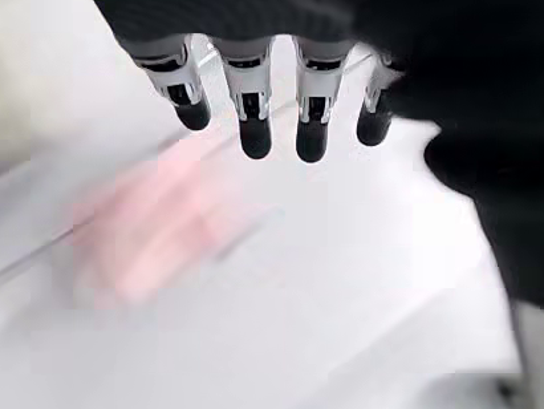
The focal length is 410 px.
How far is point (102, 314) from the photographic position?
66.9 cm

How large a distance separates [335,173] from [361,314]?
1.127 feet

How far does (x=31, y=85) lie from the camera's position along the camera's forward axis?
0.554 m

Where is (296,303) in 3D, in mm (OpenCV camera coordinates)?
(50, 198, 822)

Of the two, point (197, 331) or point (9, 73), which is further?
point (197, 331)

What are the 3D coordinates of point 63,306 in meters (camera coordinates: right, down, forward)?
(-0.316, 0.155, 0.647)

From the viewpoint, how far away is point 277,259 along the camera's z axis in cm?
77.7

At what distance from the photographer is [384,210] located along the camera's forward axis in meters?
0.853

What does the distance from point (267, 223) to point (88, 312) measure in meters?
0.319

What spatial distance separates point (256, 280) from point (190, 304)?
126 millimetres

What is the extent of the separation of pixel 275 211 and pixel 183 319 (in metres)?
0.245

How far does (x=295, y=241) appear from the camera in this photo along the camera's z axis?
783 millimetres

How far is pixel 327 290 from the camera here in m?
0.848

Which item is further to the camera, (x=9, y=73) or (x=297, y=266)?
(x=297, y=266)

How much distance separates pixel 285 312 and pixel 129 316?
11.53 inches

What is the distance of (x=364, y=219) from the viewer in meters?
0.838

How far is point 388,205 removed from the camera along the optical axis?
854mm

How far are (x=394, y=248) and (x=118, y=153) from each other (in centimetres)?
59.5

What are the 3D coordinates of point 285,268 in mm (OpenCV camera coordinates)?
(28, 125, 791)

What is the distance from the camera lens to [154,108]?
0.631 meters
